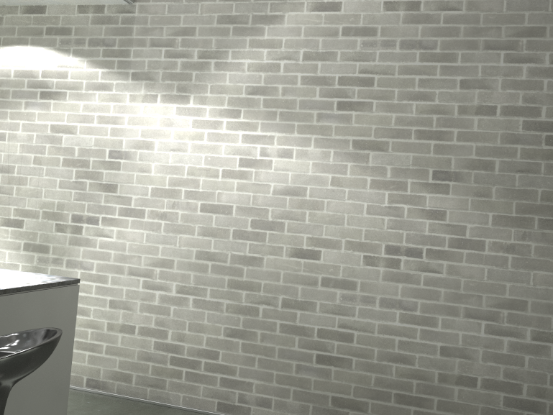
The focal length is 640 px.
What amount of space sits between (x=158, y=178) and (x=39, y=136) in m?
1.11

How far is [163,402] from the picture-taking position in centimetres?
471

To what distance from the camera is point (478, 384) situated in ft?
13.6

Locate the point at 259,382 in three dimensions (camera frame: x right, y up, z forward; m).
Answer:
(-0.12, -1.23, 4.52)

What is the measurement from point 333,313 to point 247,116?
1.52 metres

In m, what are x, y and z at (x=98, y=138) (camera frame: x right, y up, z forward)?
(-1.39, 0.54, 4.93)

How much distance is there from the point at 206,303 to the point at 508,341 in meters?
2.06

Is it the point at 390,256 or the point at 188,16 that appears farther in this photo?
the point at 188,16

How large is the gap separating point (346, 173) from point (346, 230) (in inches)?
15.4

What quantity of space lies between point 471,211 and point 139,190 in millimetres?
2403

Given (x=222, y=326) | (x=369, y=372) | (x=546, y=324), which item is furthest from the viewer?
(x=222, y=326)

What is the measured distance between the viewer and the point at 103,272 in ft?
16.0

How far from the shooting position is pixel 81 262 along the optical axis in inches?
194

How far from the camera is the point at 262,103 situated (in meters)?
4.58

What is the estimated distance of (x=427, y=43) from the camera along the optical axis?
4279 mm

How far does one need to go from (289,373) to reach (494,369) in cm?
134

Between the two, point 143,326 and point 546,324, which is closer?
point 546,324

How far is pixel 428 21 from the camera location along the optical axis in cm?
428

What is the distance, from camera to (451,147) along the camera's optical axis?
4219mm

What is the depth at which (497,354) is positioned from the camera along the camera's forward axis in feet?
13.5

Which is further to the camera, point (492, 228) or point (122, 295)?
point (122, 295)

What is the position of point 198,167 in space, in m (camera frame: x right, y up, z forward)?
(-0.58, 0.29, 4.70)

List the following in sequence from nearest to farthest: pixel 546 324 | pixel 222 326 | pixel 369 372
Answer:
pixel 546 324, pixel 369 372, pixel 222 326
